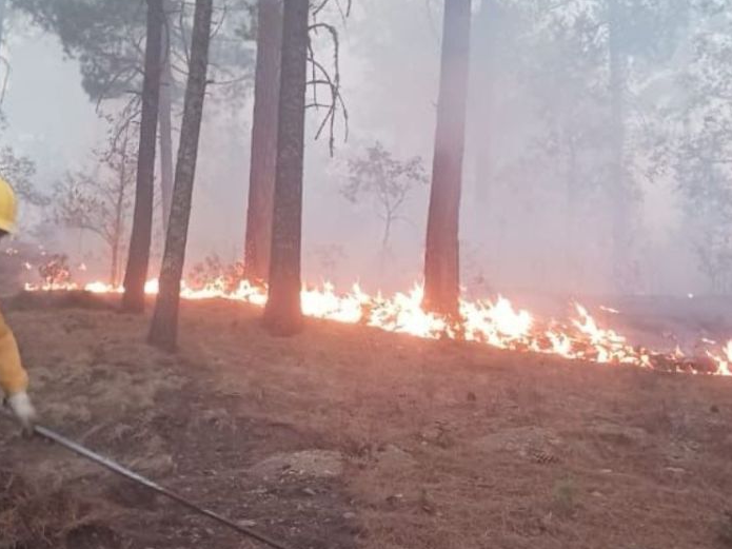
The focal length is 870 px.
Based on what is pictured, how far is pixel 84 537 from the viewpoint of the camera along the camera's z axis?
479 cm

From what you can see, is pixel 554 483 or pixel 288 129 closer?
pixel 554 483

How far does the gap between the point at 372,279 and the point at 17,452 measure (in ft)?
102

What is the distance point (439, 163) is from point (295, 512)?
784 cm

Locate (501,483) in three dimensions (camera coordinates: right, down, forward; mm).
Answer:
(973, 1488, 6249)

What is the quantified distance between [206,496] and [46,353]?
12.7 ft

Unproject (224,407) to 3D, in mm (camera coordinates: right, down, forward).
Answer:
(-1297, 1219, 8110)

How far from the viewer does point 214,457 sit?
7.10 metres

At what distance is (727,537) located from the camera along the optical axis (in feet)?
16.9

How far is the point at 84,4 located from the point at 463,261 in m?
17.6

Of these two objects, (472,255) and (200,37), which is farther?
(472,255)

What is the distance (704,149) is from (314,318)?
26154mm

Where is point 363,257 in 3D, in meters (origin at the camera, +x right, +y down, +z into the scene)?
(-0.09, -0.83, 42.46)

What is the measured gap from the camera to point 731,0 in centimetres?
2234

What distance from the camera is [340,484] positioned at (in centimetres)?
619

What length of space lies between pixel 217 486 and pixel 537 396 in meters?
3.73

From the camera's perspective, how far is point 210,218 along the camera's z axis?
45.2m

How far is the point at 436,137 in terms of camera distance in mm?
13015

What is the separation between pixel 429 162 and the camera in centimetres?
4868

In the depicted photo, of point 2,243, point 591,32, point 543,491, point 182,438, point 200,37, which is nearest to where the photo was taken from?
point 543,491

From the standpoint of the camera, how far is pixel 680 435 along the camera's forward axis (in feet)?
25.4

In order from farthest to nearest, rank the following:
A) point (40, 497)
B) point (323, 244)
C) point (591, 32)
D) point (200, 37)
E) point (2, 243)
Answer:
point (323, 244) > point (591, 32) > point (2, 243) > point (200, 37) > point (40, 497)

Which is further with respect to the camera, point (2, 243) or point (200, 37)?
point (2, 243)
